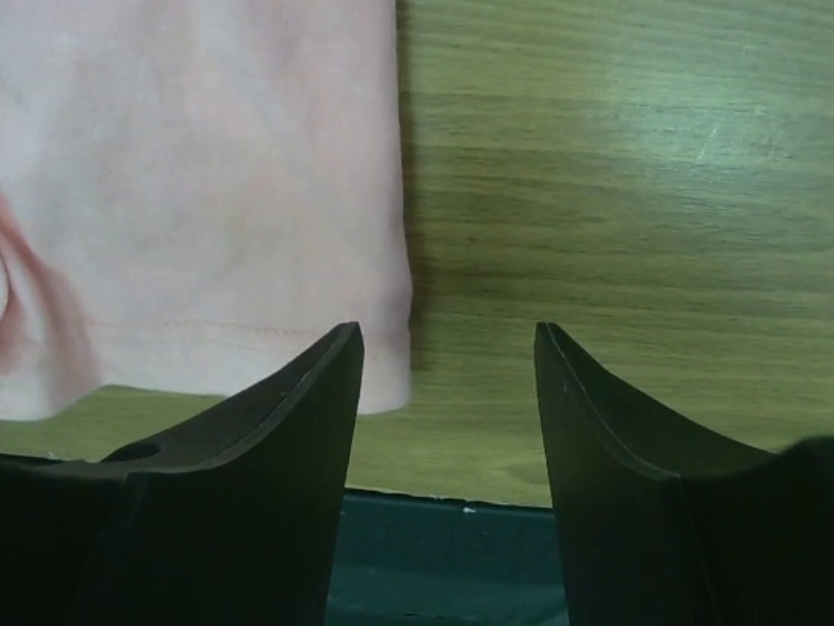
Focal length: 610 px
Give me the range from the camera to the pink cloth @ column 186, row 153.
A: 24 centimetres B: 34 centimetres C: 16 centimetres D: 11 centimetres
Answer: C
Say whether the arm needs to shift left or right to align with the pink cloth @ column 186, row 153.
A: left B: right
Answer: A
